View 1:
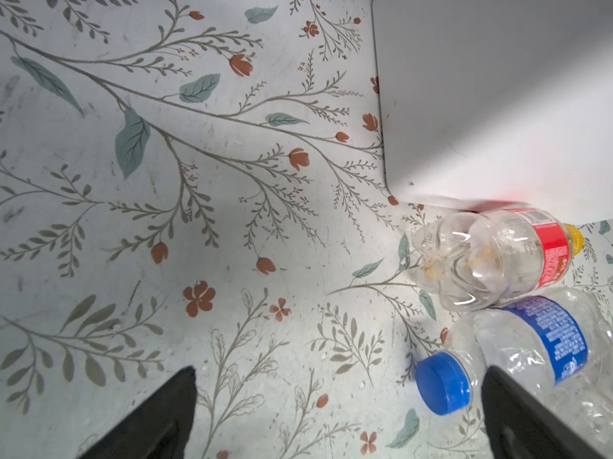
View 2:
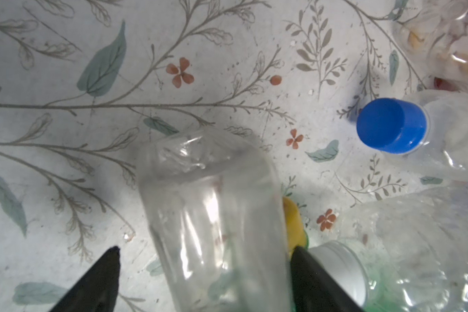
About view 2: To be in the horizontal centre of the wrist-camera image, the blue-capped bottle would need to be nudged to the left.
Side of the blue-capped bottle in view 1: right.
